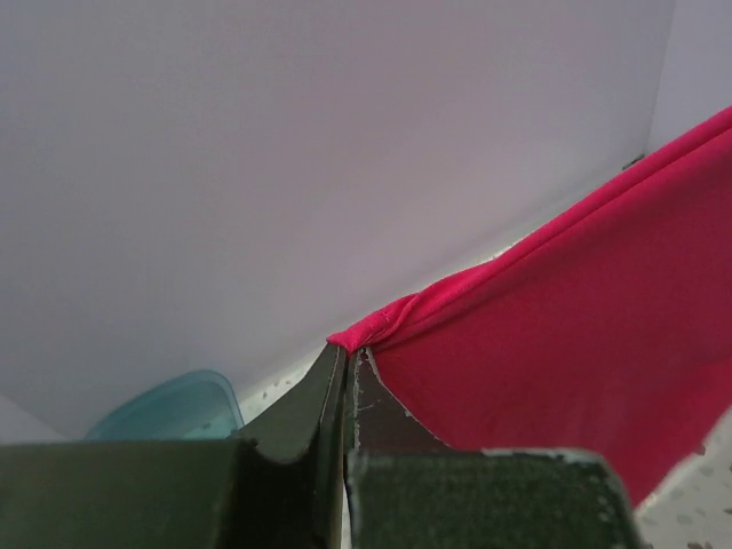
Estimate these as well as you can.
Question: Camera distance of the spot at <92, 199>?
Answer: I'd estimate 0.494 metres.

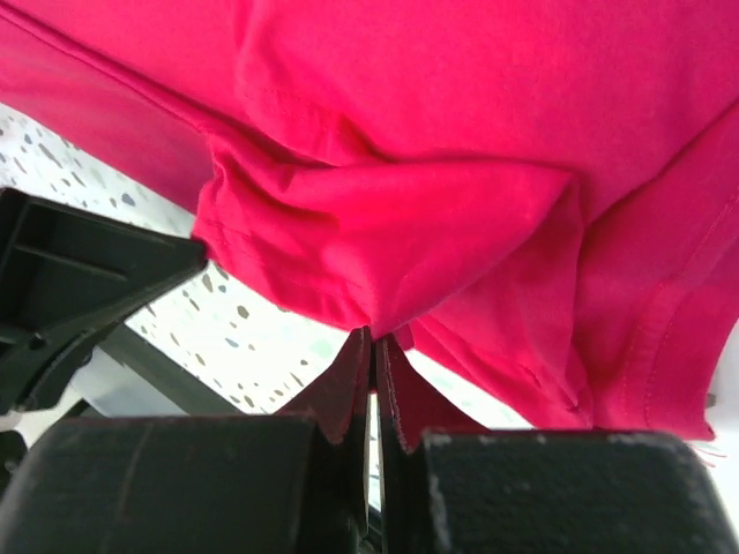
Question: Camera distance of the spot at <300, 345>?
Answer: I'd estimate 0.332 metres.

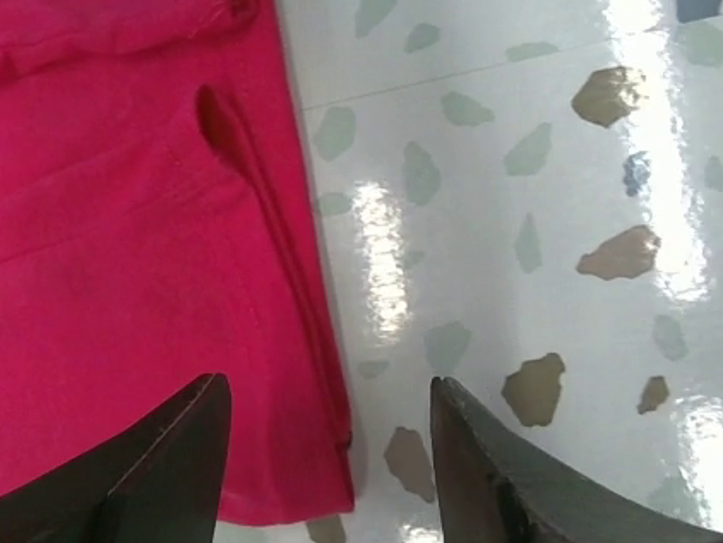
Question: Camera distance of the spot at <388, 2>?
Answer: I'd estimate 0.184 metres.

